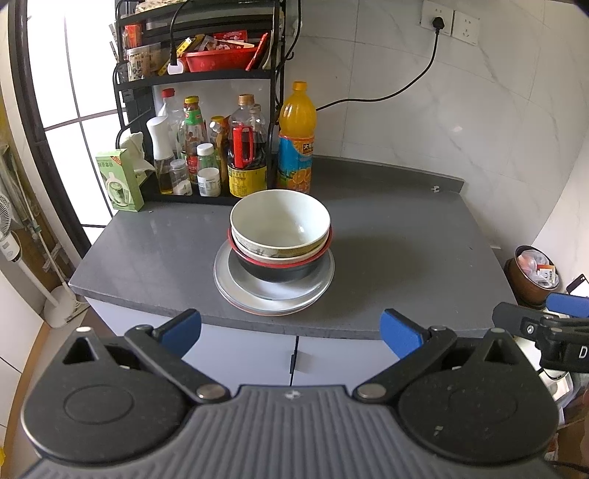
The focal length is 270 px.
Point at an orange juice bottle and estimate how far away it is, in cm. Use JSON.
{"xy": [297, 120], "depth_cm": 54.0}
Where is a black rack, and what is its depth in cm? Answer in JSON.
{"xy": [199, 18], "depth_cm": 49.4}
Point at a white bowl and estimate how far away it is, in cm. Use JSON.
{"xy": [275, 223], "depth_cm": 49.0}
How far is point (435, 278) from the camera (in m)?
0.523
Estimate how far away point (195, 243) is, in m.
0.566
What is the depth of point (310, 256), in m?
0.401
